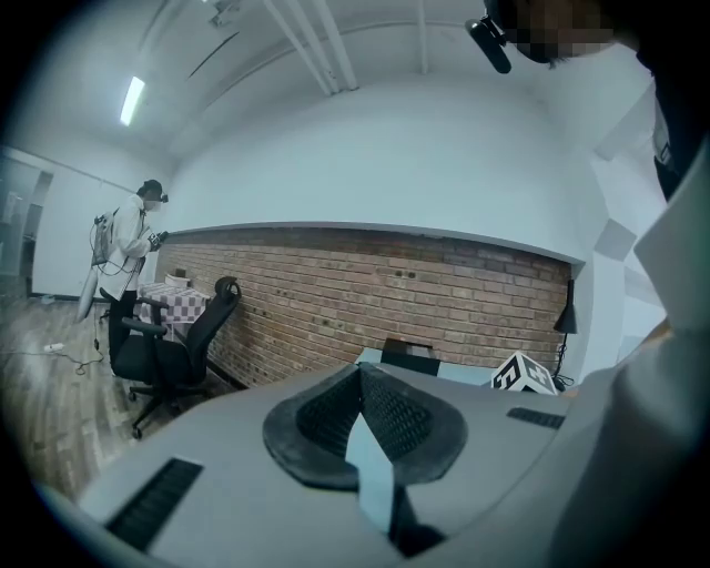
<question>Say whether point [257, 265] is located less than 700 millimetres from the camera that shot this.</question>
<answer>no</answer>
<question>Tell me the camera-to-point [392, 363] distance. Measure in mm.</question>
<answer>~673 millimetres</answer>
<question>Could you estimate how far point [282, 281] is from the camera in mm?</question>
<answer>~1120 millimetres</answer>
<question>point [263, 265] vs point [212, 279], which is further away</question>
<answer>point [212, 279]</answer>
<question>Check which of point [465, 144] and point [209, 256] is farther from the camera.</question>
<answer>point [209, 256]</answer>
